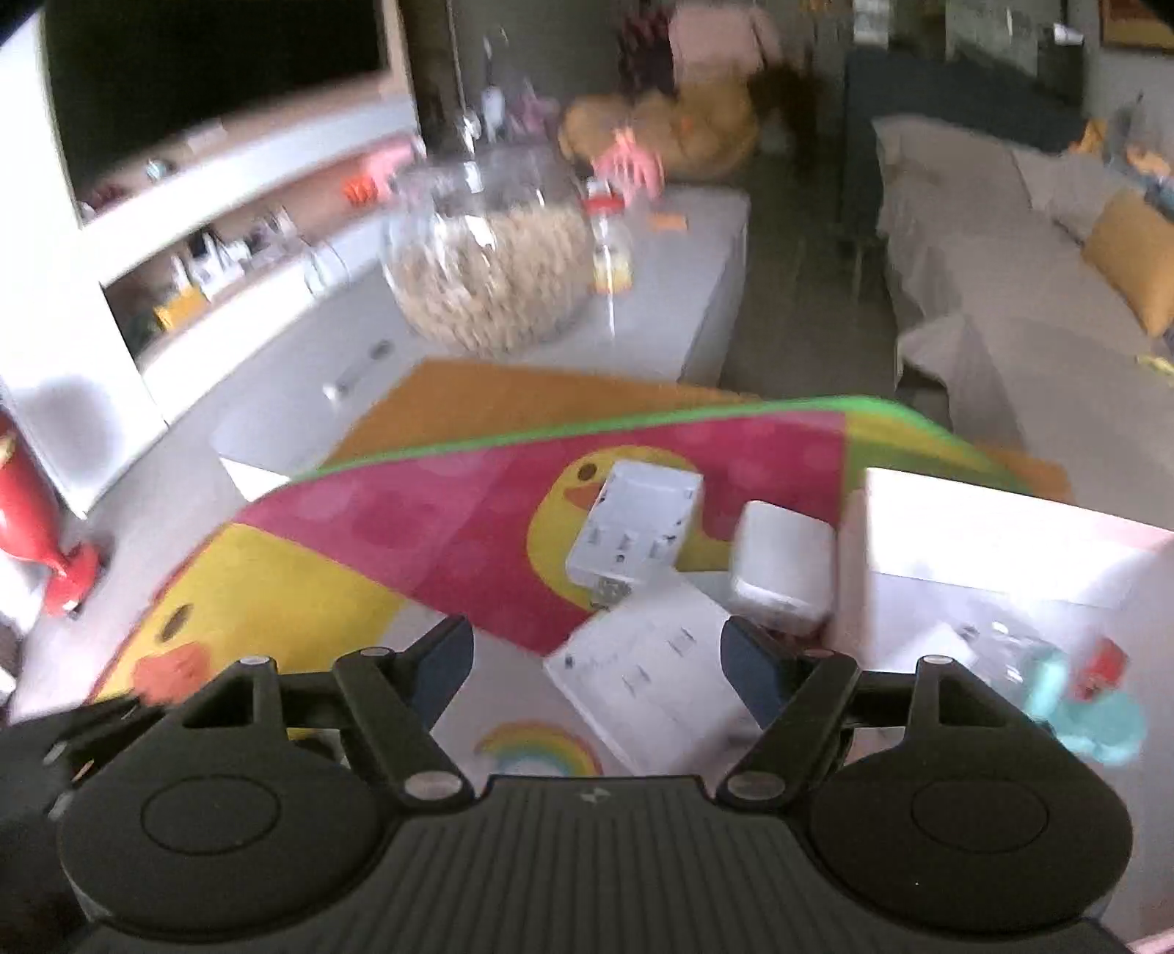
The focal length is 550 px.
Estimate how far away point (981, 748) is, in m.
0.052
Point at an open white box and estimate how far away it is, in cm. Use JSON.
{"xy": [1013, 558], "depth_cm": 19.9}
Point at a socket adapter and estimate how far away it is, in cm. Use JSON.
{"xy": [635, 531], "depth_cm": 25.8}
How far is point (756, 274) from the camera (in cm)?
169.7
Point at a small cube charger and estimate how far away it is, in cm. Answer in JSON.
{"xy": [781, 575], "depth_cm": 22.0}
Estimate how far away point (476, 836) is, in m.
0.045
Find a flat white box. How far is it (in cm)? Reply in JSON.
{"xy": [653, 683], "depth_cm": 19.0}
